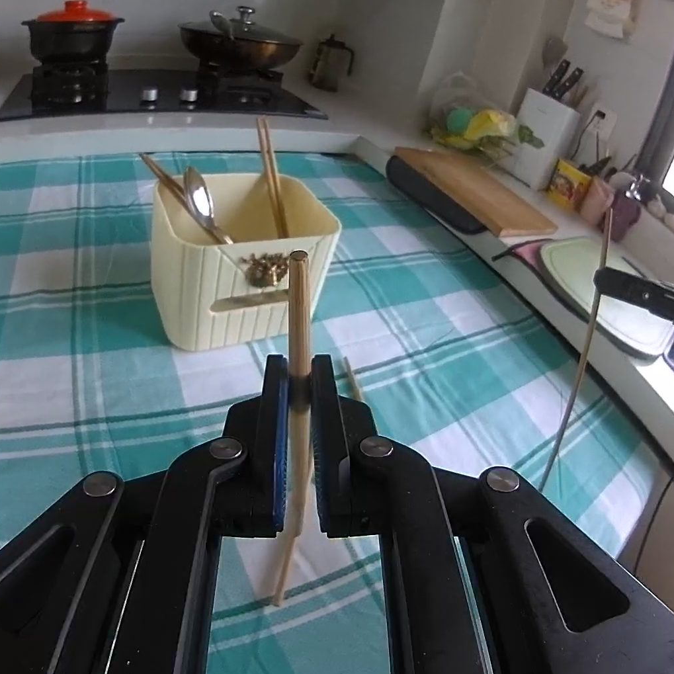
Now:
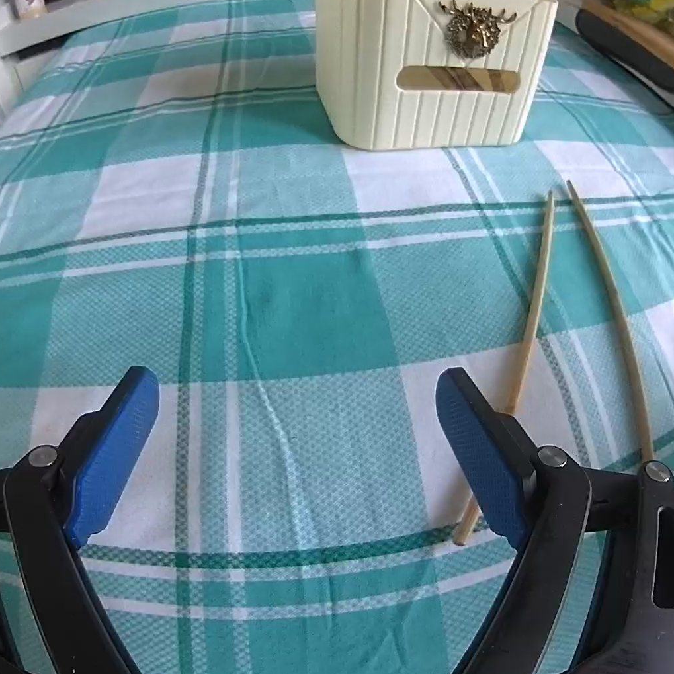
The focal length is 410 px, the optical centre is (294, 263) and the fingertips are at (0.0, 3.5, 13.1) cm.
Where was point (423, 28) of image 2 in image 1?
[229, 275]
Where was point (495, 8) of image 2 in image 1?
[285, 251]
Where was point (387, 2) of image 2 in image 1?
[203, 264]
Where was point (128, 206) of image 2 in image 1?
[26, 401]
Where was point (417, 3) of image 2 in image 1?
[225, 260]
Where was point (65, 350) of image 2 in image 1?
[10, 515]
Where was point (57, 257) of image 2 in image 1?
out of view
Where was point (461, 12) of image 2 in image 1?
[258, 261]
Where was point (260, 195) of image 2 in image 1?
[118, 395]
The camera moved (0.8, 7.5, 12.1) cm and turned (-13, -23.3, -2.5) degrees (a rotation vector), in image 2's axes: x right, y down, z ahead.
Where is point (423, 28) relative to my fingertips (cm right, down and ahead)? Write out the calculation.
Same point in image 1: (229, 275)
Lens distortion: too large to triangulate
Depth by eye ≈ 20.8 cm
Right of the camera ≈ 7.7 cm
Down from the camera ≈ -14.2 cm
Offset = (right, down, depth) - fingertips = (7.7, -14.2, 20.8) - (0.0, 3.5, 13.1) = (7.7, -17.7, 7.7) cm
Is that point where the fingertips would close? no
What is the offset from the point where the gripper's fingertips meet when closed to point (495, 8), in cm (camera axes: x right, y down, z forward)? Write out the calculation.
Same point in image 1: (285, 251)
Lens distortion: too large to triangulate
Depth by eye ≈ 19.6 cm
Right of the camera ≈ 12.5 cm
Down from the camera ≈ -15.9 cm
Offset = (right, down, depth) - fingertips = (12.5, -15.9, 19.6) - (0.0, 3.5, 13.1) = (12.5, -19.4, 6.5) cm
Is that point where the fingertips would close? no
